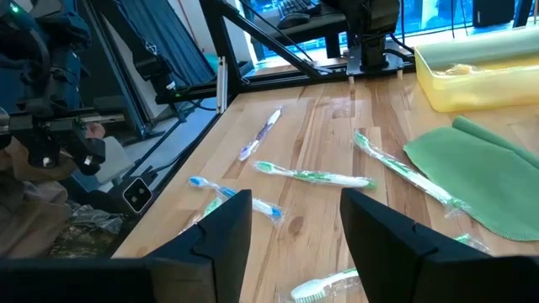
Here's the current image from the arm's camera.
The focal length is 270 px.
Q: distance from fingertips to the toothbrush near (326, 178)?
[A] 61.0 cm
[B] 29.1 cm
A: B
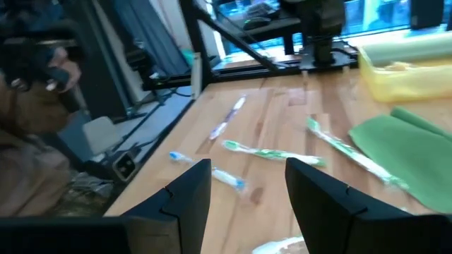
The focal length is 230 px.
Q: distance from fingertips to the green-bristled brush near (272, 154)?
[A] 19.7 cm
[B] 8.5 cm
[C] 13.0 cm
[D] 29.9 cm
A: D
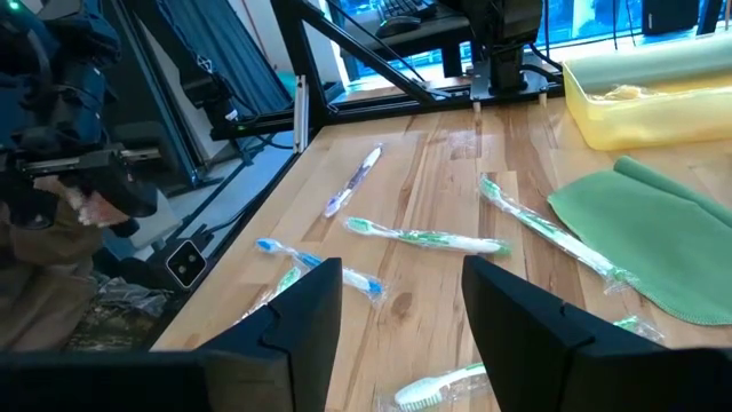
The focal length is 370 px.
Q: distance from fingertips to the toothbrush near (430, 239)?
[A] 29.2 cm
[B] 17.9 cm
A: A
